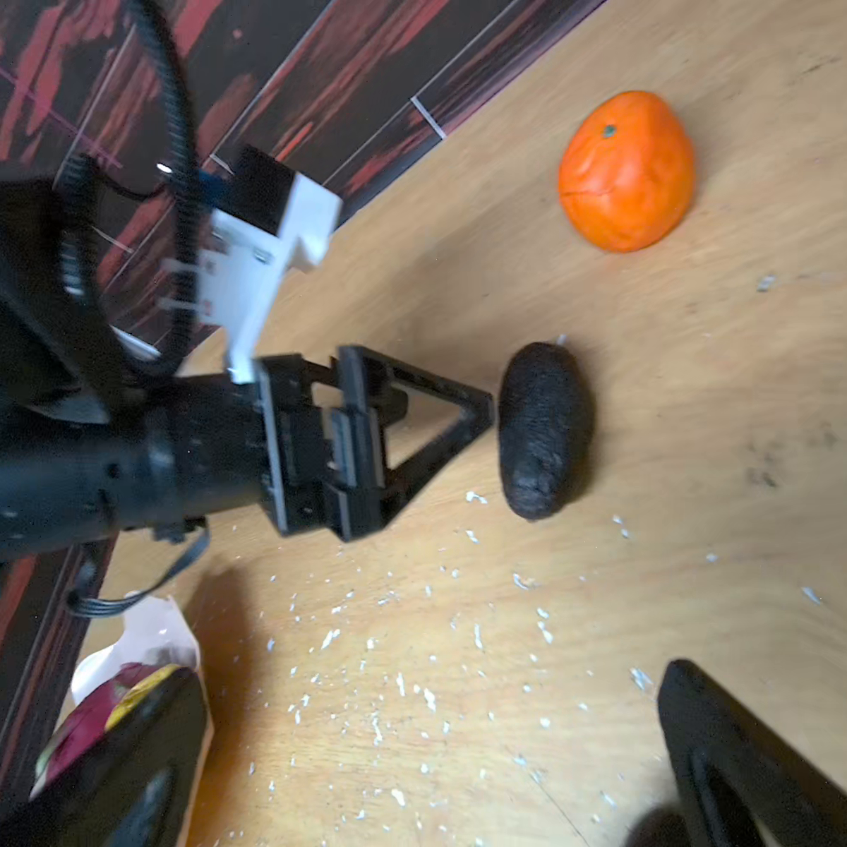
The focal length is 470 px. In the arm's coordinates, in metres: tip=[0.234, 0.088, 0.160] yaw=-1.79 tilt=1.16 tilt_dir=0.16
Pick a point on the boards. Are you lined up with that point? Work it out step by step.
Boards: pixel (397, 661)
Going straight down, the gripper lands at: (677, 722)
Gap right in the image: about -0.156 m
Gap up in the image: about 0.032 m
Image right, in the arm's axes = (cos(yaw), sin(yaw)) = (cos(-1.79), sin(-1.79)) = (-0.217, -0.976)
Image up, in the arm's axes = (-sin(yaw), cos(yaw)) = (0.976, -0.217)
Move = gap right * image right + gap up * image up = -0.156 * (-0.217, -0.976) + 0.032 * (0.976, -0.217) = (0.065, 0.145) m
New position = tip + move = (0.234, 0.088) + (0.065, 0.145) = (0.299, 0.233) m
Distance to move = sqrt(0.065^2 + 0.145^2) = 0.159 m
Lined up (within 0.02 m)? 0.159 >= 0.02, so no
